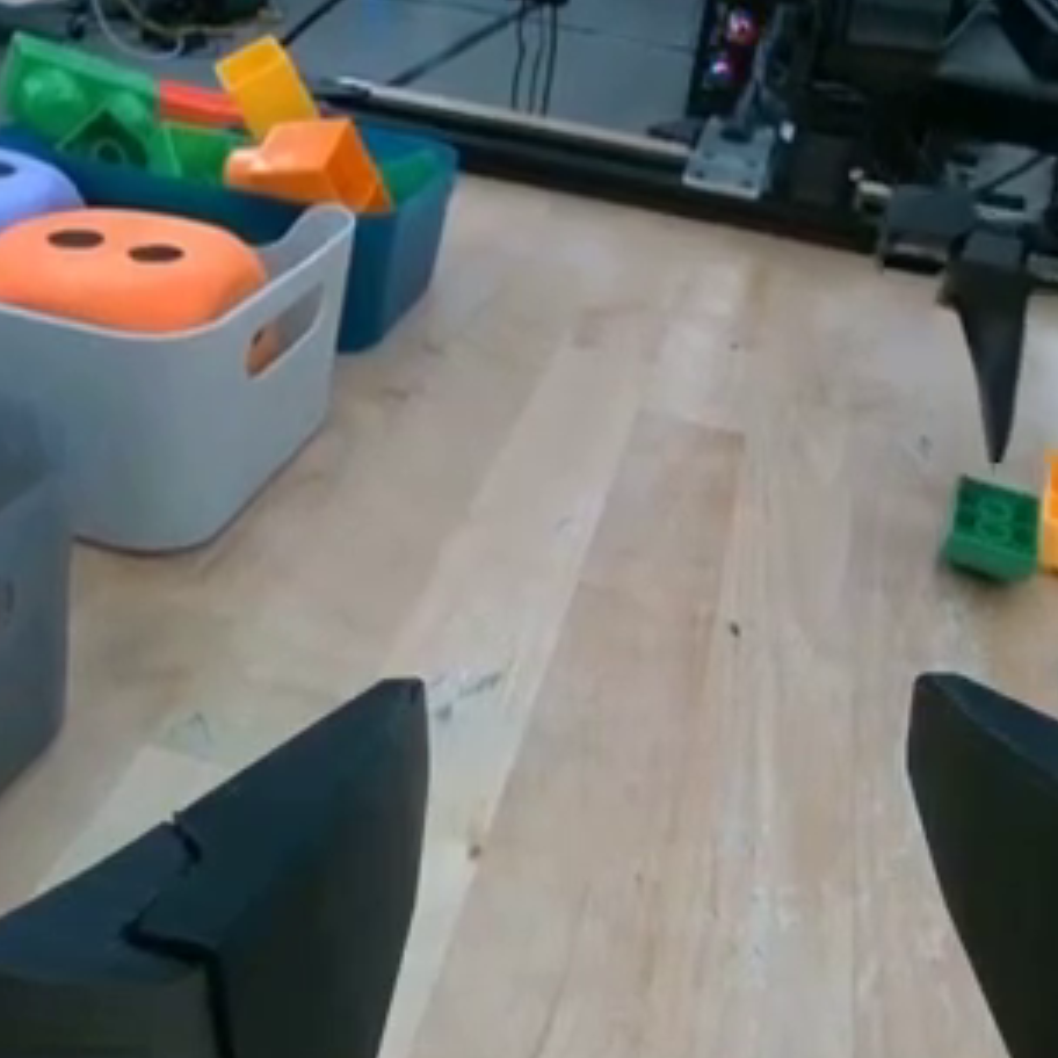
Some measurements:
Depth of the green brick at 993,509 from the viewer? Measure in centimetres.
~42.6 centimetres

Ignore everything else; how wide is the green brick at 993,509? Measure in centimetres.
~2.9 centimetres

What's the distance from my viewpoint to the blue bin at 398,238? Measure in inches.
~19.4 inches

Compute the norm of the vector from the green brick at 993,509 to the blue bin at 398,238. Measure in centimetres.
~27.2 centimetres

